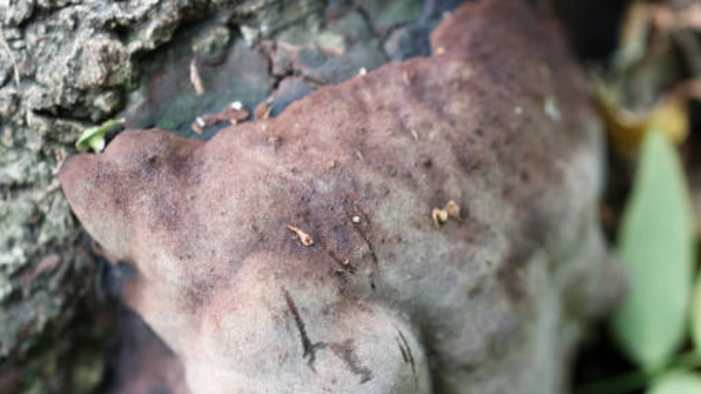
- the broad green leaf @ x=656, y=256 grip opening (centimeters): 1.6
- the broad green leaf @ x=656, y=256 range from camera (centimeters): 25.1
- physical length of the broad green leaf @ x=656, y=256 (centimeters): 5.2
